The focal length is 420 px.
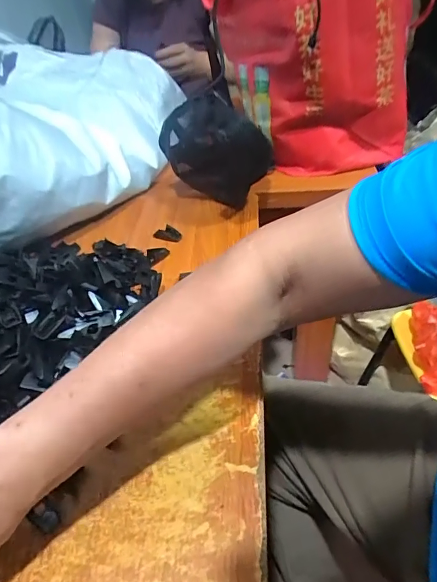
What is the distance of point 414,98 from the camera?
2.993 ft

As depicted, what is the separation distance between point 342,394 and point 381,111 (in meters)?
0.446

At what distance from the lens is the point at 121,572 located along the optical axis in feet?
0.986

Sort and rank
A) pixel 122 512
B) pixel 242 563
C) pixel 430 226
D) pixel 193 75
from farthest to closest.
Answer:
pixel 193 75
pixel 122 512
pixel 242 563
pixel 430 226

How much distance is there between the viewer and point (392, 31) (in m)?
0.617

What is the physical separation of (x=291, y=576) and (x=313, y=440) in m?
0.245

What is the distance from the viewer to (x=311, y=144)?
2.217ft

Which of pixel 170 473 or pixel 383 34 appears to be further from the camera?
pixel 383 34

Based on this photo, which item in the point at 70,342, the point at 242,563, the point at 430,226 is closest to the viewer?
the point at 430,226

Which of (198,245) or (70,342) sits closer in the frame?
(70,342)

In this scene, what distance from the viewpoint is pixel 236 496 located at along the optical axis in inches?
13.03

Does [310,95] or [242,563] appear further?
[310,95]

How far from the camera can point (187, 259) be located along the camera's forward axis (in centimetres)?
59.4

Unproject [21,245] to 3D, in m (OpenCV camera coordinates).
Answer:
(-0.258, -0.060, 0.554)

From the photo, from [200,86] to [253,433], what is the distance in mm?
1111

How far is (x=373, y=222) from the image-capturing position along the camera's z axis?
25.4cm

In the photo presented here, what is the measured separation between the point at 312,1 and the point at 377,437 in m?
0.568

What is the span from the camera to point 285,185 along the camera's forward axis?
699 millimetres

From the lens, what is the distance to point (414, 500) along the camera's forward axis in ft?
1.382

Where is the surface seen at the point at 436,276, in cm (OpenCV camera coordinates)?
(12.8, -0.9, 24.8)

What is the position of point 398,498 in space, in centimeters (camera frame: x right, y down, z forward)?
(18.5, 21.3, 43.3)

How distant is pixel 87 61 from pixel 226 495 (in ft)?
2.670

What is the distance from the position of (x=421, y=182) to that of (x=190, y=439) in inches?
10.73
